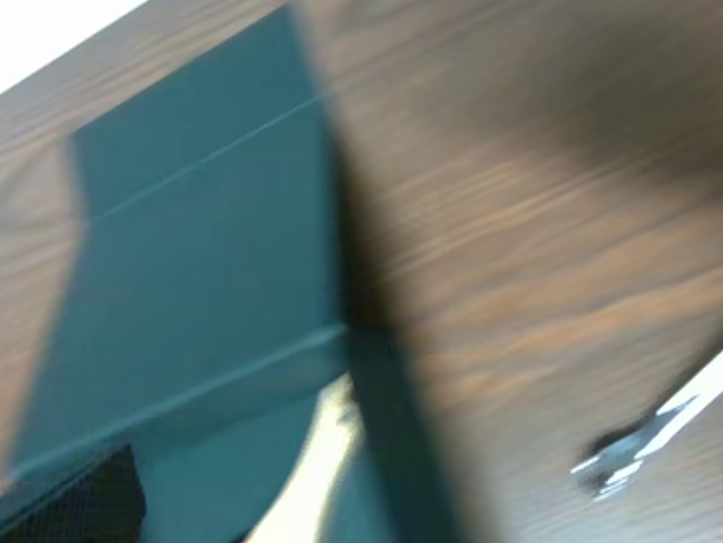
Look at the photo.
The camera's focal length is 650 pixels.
<question>What's the camera's distance to the point at <235, 140>?</question>
<answer>42.5 centimetres</answer>
<question>Report the depth value at the point at <606, 26>.</question>
<answer>32.9 centimetres</answer>
<question>what depth is the point at <364, 422> at</question>
<answer>27.9 centimetres</answer>
<question>Depth-wise, how much farther is the point at <14, 100> than the point at <414, 26>?</question>
<answer>14.5 centimetres</answer>
<question>Is the point at <140, 237> nearer to the camera than the point at <167, 408>, or the other way round?</question>
<answer>the point at <167, 408></answer>
<question>What's the spatial distance between the point at <364, 422> and the point at <14, 100>?</question>
<answer>41.2 centimetres</answer>
